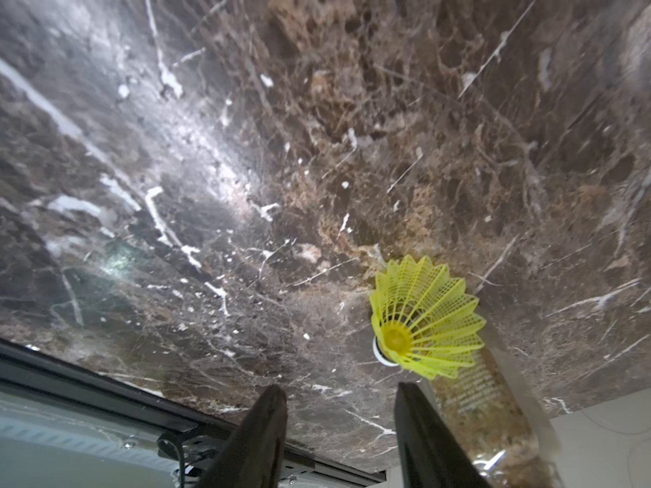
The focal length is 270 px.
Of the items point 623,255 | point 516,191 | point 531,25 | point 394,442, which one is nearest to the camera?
point 531,25

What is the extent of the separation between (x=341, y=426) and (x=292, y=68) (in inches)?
13.65

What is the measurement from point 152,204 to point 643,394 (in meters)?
0.669

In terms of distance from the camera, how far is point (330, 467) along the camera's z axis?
1.391 ft

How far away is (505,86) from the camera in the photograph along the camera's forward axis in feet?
0.356

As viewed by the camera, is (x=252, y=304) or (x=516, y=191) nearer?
(x=516, y=191)

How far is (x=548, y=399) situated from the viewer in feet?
1.112

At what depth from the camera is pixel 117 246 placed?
0.474 ft

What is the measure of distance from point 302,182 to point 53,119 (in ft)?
0.309

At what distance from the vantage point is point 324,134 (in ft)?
0.382

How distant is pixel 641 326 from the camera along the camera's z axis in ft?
0.797

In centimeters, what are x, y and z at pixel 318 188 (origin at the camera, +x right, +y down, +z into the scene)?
(-0.3, -2.5, 13.2)

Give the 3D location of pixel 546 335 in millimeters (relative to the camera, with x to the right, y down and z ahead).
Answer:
(202, 78, 237)

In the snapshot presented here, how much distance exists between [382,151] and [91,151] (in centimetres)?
12.0

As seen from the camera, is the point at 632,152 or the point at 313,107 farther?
the point at 632,152

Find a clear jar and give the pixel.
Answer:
[476,393]

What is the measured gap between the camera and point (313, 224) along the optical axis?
14.4cm

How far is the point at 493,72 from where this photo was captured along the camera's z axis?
0.105m
